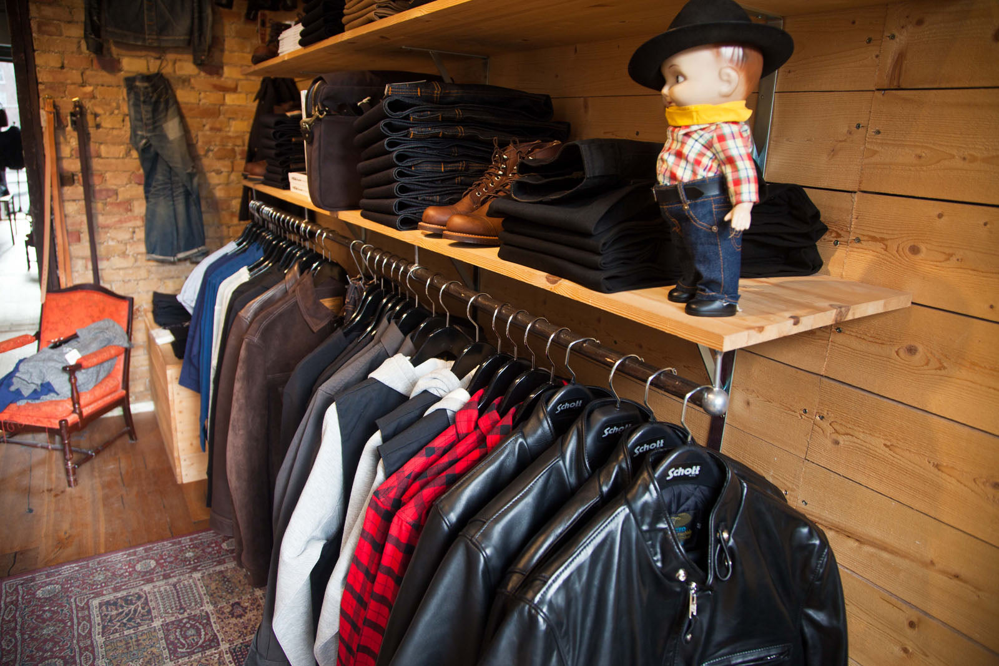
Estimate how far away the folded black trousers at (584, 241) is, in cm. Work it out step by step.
Edges: (505, 231), (669, 231)
True size ≈ 23.3 cm
Size in pixels = 669 − 505 = 164 px
Focal length ≈ 660 px
Depth = focal length × true size / size in pixels = 660 × 23.3 / 164 = 93.8 cm
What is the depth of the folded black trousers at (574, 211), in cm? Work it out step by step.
Edges: (488, 214), (653, 197)
True size ≈ 23.8 cm
Size in pixels = √((653 − 488)² + (214 − 197)²) = 166 px
Depth = focal length × true size / size in pixels = 660 × 23.8 / 166 = 94.6 cm
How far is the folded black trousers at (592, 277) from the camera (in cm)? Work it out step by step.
Edges: (501, 259), (674, 281)
True size ≈ 25.2 cm
Size in pixels = √((674 − 501)² + (281 − 259)²) = 174 px
Depth = focal length × true size / size in pixels = 660 × 25.2 / 174 = 95.6 cm
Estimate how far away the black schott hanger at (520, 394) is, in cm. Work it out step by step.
Edges: (535, 318), (503, 415)
True size ≈ 17.1 cm
Size in pixels = √((535 − 503)² + (415 − 318)²) = 102 px
Depth = focal length × true size / size in pixels = 660 × 17.1 / 102 = 110.6 cm
